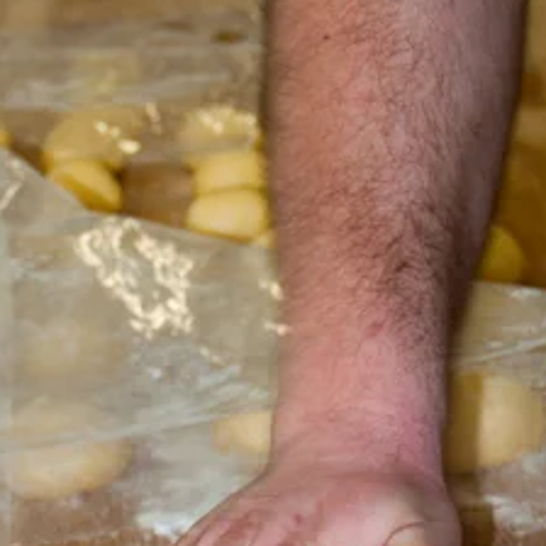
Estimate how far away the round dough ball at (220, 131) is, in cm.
160.3
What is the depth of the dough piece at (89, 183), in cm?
154.8
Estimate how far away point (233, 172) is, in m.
1.555
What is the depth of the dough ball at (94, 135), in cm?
158.8
